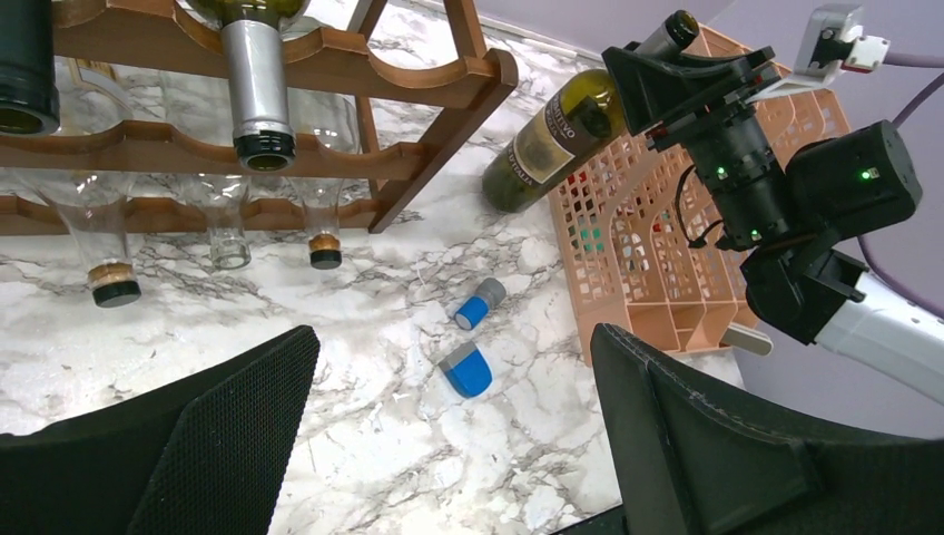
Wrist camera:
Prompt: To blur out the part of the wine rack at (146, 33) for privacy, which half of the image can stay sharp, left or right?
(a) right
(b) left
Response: a

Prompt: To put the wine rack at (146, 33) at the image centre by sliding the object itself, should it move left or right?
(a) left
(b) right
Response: b

